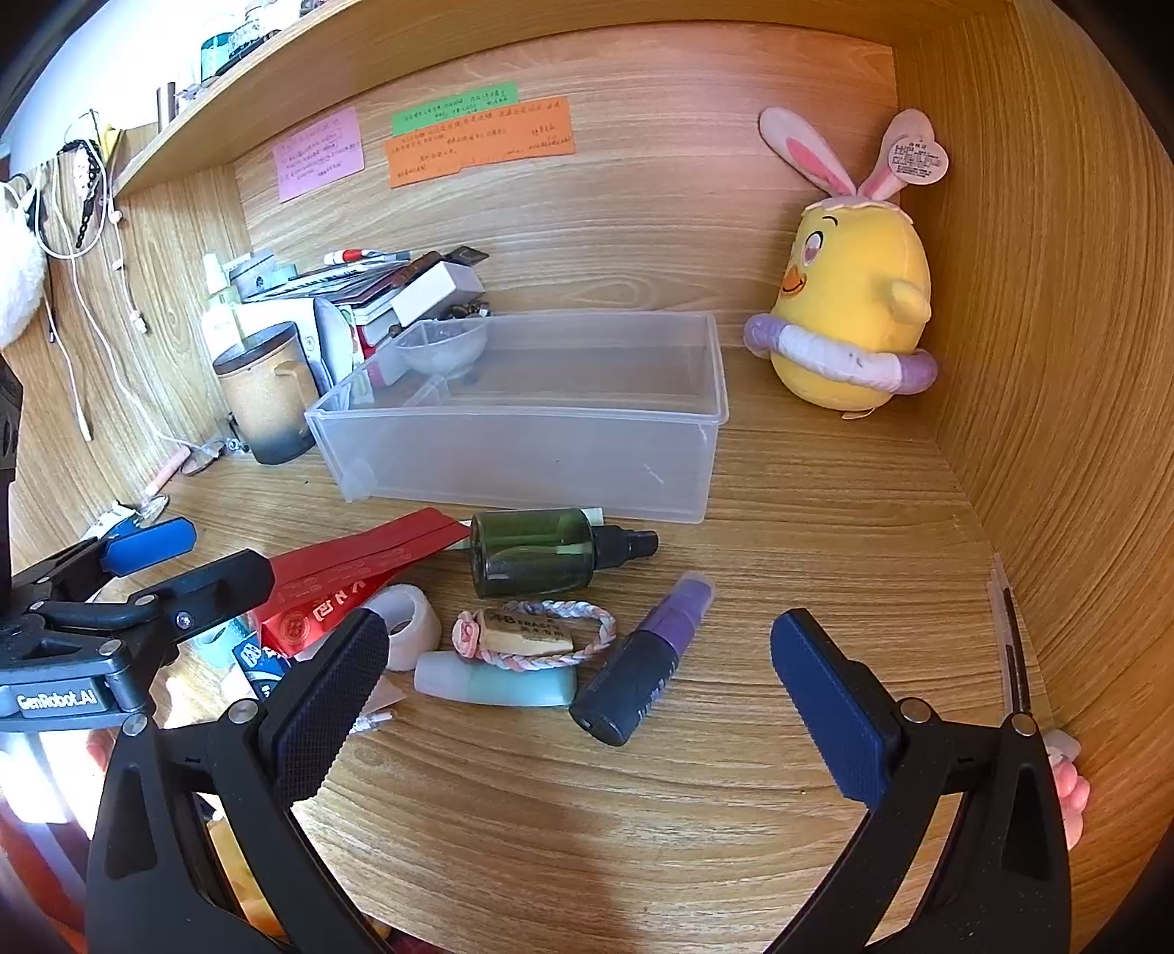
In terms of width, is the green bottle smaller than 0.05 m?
yes
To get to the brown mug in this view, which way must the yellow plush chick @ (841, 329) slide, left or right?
left
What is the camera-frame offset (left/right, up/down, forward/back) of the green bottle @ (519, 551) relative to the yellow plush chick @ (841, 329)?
0.204 m to the left, then 0.135 m down, then 0.058 m back
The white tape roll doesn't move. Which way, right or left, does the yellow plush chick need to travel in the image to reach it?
left
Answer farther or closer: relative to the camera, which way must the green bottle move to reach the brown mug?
farther
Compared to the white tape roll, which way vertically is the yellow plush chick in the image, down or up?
up
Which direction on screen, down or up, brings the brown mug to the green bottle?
down
